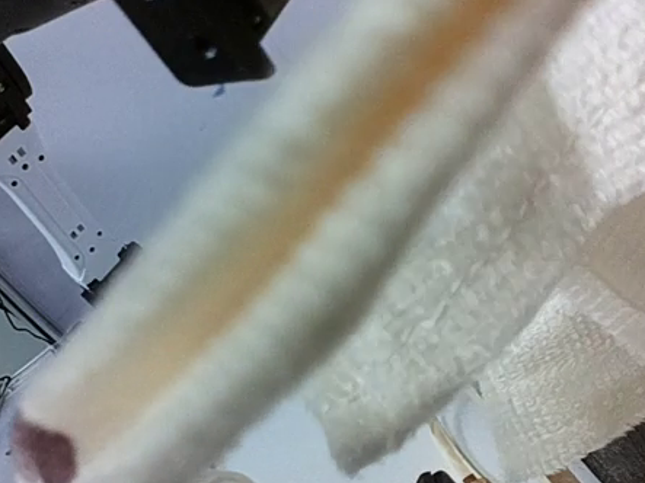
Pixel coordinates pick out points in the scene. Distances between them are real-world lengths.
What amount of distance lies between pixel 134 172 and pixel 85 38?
0.690 feet

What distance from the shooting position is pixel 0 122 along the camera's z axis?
359mm

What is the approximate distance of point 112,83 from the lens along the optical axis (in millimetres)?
624

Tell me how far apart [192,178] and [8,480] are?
1.761 feet

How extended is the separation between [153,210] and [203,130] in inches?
5.83

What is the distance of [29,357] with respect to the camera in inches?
36.00

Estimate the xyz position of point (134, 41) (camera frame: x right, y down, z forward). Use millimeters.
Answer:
(-251, -270, 604)

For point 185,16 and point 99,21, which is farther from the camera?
point 99,21

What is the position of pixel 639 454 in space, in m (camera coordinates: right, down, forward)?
(0.145, 0.096, 0.182)

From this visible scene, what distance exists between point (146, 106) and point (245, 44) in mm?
661

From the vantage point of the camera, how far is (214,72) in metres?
0.063

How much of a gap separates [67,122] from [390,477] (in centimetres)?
61.4

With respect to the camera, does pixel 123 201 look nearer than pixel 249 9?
No

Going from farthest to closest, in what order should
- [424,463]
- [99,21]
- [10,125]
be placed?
[99,21] → [10,125] → [424,463]

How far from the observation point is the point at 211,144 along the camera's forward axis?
0.708 metres

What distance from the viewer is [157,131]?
2.220 ft

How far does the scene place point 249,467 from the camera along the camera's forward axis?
1.304ft

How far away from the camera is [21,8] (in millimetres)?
101

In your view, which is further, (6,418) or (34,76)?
(6,418)

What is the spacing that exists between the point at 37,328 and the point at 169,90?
47.2cm

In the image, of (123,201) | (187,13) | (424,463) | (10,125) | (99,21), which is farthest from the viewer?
(123,201)

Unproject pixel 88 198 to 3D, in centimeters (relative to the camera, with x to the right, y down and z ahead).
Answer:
(-35.2, -6.5, 69.6)

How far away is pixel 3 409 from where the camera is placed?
76.2cm
